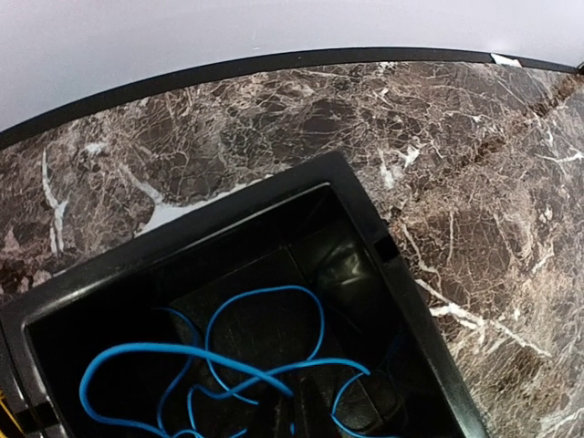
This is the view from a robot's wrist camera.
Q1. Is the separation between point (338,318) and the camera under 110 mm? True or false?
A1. False

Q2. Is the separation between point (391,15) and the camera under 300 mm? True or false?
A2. True

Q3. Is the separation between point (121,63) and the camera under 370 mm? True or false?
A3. True

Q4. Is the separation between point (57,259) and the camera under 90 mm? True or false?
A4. False

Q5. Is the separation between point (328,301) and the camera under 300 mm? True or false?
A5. True

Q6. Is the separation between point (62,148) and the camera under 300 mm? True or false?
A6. True

